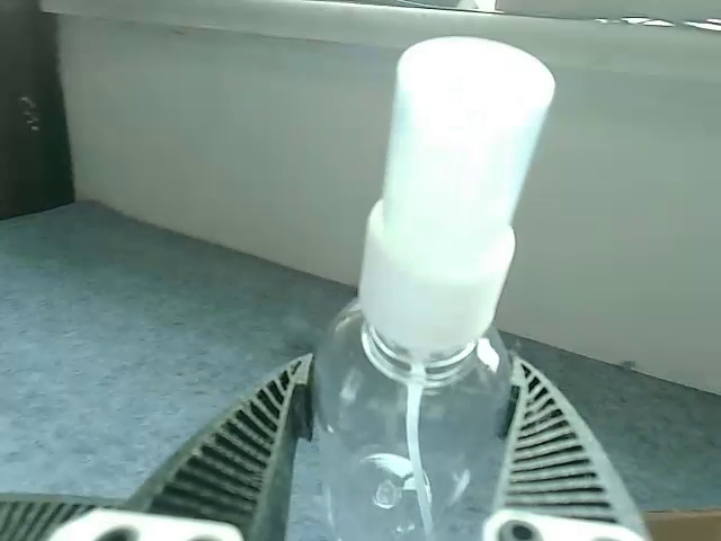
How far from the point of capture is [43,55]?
632 mm

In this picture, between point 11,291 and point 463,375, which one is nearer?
point 463,375

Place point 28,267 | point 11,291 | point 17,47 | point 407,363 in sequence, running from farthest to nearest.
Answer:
point 17,47 > point 28,267 > point 11,291 > point 407,363

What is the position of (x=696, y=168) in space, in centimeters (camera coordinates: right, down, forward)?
(23.4, -7.4, 37.0)

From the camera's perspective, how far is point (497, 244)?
0.229 ft

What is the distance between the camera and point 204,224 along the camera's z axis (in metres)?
0.630

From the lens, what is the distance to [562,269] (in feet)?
1.450

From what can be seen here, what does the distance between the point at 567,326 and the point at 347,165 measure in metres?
0.258

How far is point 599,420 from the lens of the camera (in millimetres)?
385

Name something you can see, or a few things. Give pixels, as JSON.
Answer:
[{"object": "clear bottle", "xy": [411, 450]}]

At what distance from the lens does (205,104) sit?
22.24 inches

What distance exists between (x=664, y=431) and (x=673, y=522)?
0.137 meters

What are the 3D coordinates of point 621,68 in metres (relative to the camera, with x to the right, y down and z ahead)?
(0.171, -0.140, 0.353)

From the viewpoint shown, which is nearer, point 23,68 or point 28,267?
point 28,267

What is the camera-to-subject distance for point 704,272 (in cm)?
39.1

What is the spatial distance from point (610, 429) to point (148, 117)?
0.586 meters

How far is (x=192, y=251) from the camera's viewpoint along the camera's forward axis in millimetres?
603

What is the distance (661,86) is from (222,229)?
0.471 m
